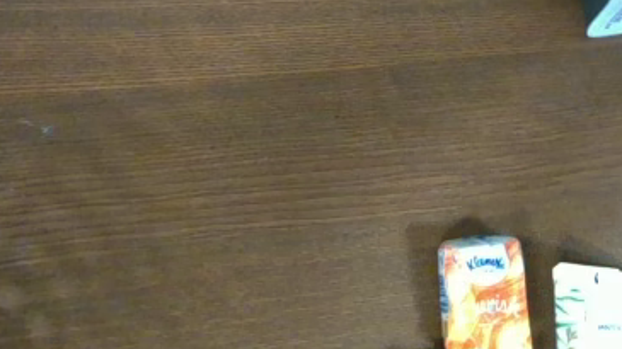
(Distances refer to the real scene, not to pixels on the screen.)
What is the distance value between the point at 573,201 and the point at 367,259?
0.155 meters

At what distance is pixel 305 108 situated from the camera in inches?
15.06

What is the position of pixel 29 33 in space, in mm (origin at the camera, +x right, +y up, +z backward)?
(-182, 91, -380)

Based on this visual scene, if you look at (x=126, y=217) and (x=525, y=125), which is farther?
(x=525, y=125)

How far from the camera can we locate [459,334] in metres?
0.335

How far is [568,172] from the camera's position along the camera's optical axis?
38.5cm

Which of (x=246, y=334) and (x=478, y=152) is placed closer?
(x=246, y=334)

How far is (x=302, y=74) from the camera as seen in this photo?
0.386 m

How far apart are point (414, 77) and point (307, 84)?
7.6cm

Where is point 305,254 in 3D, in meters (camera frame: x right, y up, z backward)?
(-0.003, -0.053, -0.365)

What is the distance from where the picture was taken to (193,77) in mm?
382

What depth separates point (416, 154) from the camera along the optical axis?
381 mm

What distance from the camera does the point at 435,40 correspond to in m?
0.396

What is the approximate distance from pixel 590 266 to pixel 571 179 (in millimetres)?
65

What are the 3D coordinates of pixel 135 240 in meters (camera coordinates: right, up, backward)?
(-0.111, -0.043, -0.361)

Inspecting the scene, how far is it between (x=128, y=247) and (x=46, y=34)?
0.493ft

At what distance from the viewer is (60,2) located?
385 millimetres

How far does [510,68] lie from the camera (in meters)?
0.396

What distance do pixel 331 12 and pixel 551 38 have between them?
0.163 meters

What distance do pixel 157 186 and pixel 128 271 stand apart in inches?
2.25

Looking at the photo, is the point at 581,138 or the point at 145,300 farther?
the point at 581,138
